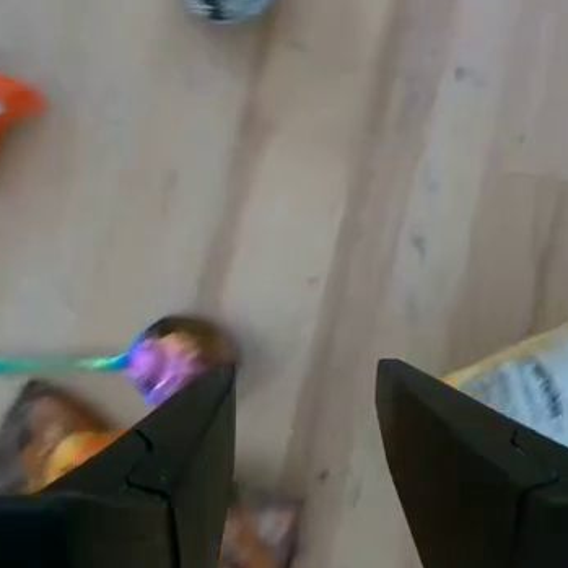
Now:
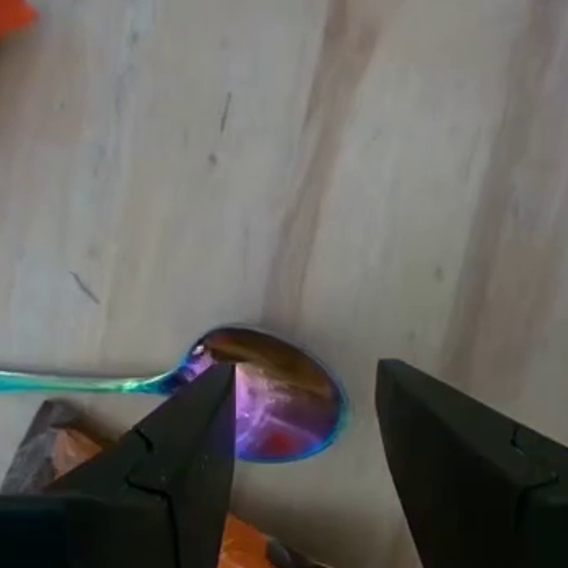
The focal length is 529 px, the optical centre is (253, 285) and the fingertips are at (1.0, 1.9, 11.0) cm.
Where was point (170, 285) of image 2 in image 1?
[127, 290]
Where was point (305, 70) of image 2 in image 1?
[226, 147]
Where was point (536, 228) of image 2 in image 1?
[374, 252]
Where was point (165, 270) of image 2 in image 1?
[124, 280]
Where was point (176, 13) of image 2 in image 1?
[142, 108]
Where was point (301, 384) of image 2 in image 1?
[217, 355]
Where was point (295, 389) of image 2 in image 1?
[211, 359]
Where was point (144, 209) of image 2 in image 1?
[111, 237]
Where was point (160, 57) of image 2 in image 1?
[129, 136]
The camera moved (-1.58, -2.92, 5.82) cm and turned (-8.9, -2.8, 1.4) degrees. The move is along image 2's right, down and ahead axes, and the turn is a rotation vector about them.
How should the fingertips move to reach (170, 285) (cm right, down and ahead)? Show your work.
Same point in image 1: (127, 290)
Lens distortion: small
Corrected for the turn = (127, 290) rotated by (8.9, 2.8, -1.4) degrees = (152, 210)
Parallax in y = 210 - 285 = -75 px
Pixels from centre = 210 - 285 = -75 px
Depth = (focal length × move down - pixels from centre × move ahead) / parallax = (529 × (-2.92) - (-75) × 5.82) / (-75) = (-1544.68 - (-436.5)) / (-75) = -1108.18 / (-75) = 14.8 cm
Right of the camera = (x - centre x) × depth / focal length = (170 - 253) × 14.8 / 529 = -2.3 cm
Down from the camera = (y - centre y) × depth / focal length = (285 - 285) × 14.8 / 529 = 0.0 cm
Offset = (right, down, depth) - fingertips = (-2.3, 0.0, 14.8) - (1.0, 1.9, 11.0) = (-3.3, -1.9, 3.8) cm
Between the fingers? no
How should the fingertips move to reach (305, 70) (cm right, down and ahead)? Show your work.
Same point in image 1: (226, 147)
Lens distortion: small
Corrected for the turn = (226, 147) rotated by (8.9, 2.8, -1.4) degrees = (247, 55)
Parallax in x = 247 - 305 = -58 px
Pixels from centre = 247 - 253 = -6 px
Depth = (focal length × move right - pixels from centre × move ahead) / parallax = (529 × (-1.58) - (-6) × 5.82) / (-58) = (-835.82 - (-34.92)) / (-58) = -800.9 / (-58) = 13.8 cm
Right of the camera = (x - centre x) × depth / focal length = (305 - 253) × 13.8 / 529 = 1.4 cm
Down from the camera = (y - centre y) × depth / focal length = (70 - 285) × 13.8 / 529 = -5.6 cm
Offset = (right, down, depth) - fingertips = (1.4, -5.6, 13.8) - (1.0, 1.9, 11.0) = (0.4, -7.5, 2.8) cm
Between the fingers? no
